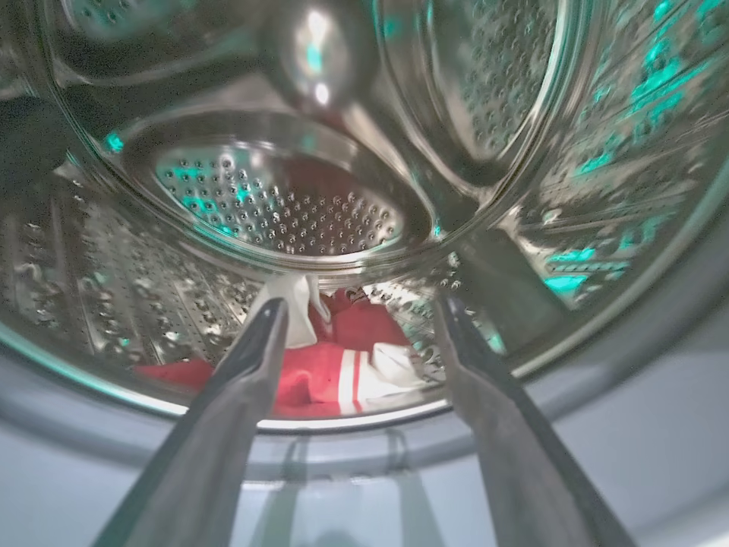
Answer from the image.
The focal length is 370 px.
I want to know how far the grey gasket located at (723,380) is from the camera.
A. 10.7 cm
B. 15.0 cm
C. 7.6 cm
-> A
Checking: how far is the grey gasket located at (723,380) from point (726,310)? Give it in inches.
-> 0.9 in
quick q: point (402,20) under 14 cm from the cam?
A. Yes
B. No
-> B
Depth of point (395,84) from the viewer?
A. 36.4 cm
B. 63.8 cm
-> A
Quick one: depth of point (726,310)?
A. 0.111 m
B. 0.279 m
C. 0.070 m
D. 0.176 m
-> A
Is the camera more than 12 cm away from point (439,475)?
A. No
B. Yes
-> B
